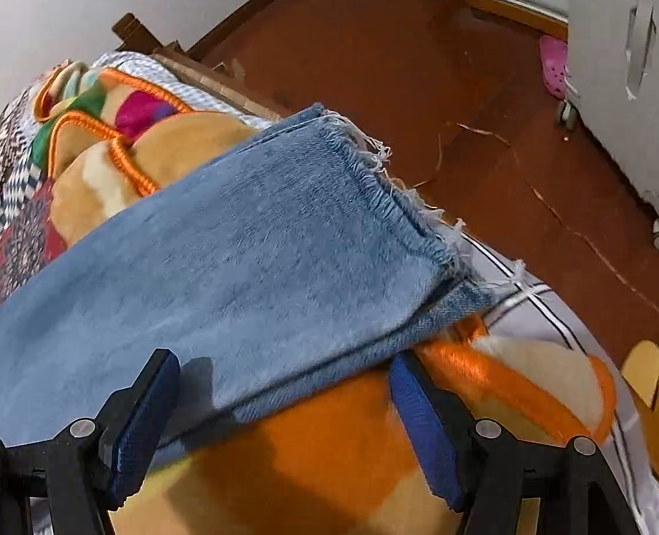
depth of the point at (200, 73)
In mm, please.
530
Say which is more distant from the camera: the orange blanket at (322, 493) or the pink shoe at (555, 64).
pink shoe
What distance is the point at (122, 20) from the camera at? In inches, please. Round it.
24
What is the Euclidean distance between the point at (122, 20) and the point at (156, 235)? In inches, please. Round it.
34
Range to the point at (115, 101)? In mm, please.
242
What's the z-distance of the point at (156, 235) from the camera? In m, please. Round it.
0.15
